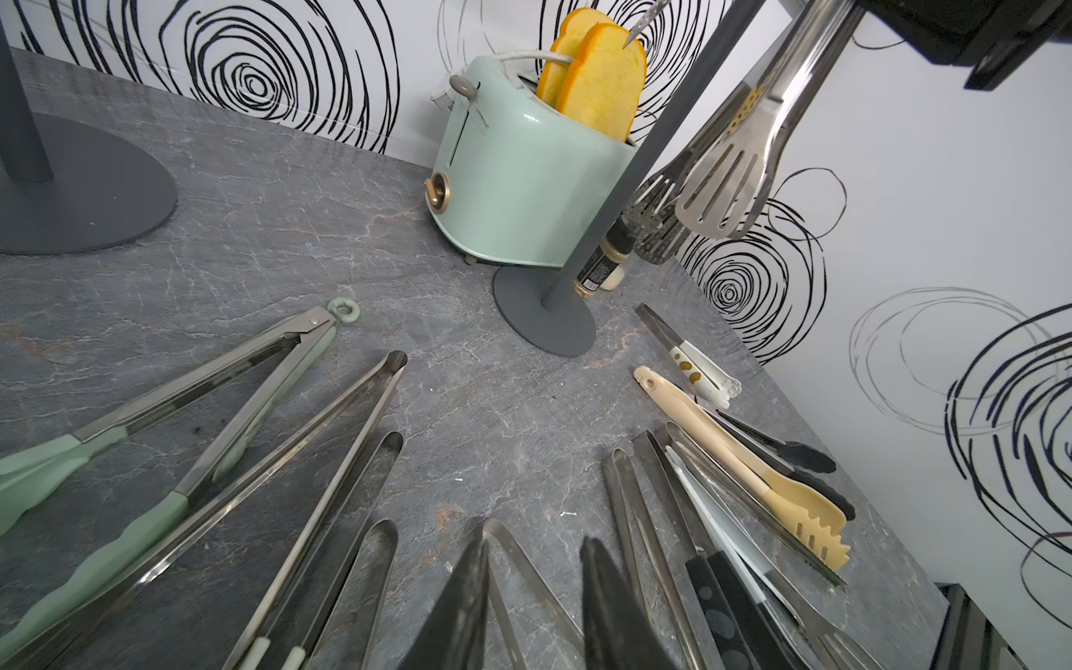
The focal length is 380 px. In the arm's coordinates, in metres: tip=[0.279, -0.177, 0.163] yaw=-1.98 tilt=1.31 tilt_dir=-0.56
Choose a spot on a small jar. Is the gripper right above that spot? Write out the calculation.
Small jar: at (609, 262)
Going straight down, the gripper lands at: (378, 653)
Offset right in the picture ≈ 0.166 m
Offset up in the picture ≈ 0.369 m
Picture right, in the arm's axes = (cos(yaw), sin(yaw)) = (cos(-1.98), sin(-1.98)) = (-0.398, -0.917)
Picture up, in the arm's axes = (-sin(yaw), cos(yaw)) = (0.917, -0.398)
Move = offset right × picture right + offset up × picture up = 0.166 × (-0.398, -0.917) + 0.369 × (0.917, -0.398) = (0.272, -0.299) m
New position = tip + move = (0.279, -0.177) + (0.272, -0.299) = (0.551, -0.476) m
Distance to move = √(0.272² + (-0.299)²) = 0.404 m
Lined up (within 0.02 m)? 0.404 ≥ 0.02, so no
